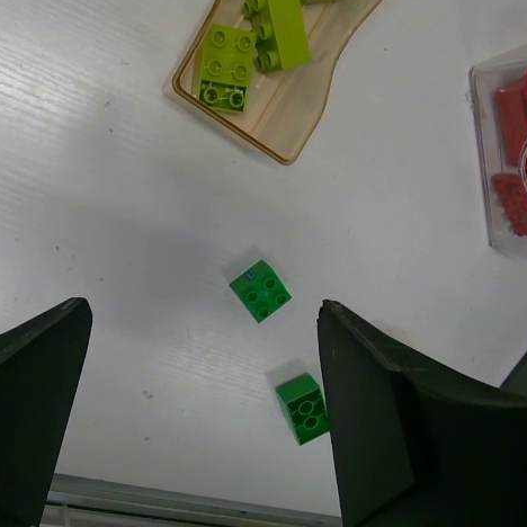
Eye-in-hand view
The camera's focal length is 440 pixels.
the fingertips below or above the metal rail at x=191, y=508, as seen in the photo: above
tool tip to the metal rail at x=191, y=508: 306 millimeters
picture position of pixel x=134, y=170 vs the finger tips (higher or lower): higher
